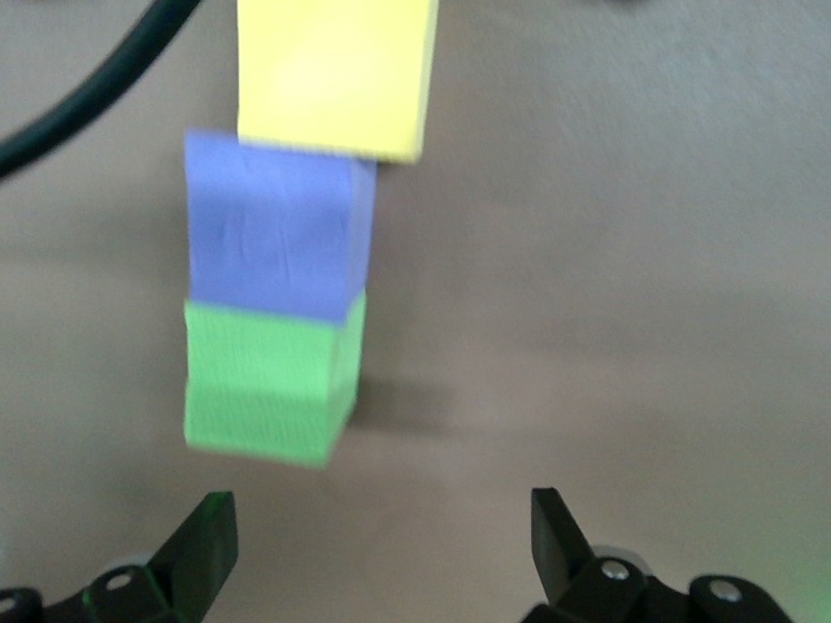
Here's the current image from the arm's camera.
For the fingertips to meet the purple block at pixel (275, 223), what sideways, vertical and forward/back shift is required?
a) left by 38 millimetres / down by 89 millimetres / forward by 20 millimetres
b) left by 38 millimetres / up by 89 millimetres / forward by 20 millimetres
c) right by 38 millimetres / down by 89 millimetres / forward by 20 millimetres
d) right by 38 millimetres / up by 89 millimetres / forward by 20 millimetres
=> b) left by 38 millimetres / up by 89 millimetres / forward by 20 millimetres
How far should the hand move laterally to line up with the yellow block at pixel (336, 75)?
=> left by 15 millimetres
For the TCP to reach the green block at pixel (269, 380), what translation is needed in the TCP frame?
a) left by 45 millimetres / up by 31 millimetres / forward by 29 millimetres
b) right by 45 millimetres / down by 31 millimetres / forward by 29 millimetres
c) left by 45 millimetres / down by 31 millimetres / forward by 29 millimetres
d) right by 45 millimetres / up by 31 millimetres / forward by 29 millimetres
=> a) left by 45 millimetres / up by 31 millimetres / forward by 29 millimetres
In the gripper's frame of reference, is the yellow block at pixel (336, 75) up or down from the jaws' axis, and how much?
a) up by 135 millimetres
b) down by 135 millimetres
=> a) up by 135 millimetres
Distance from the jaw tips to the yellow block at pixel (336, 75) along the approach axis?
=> 10 millimetres
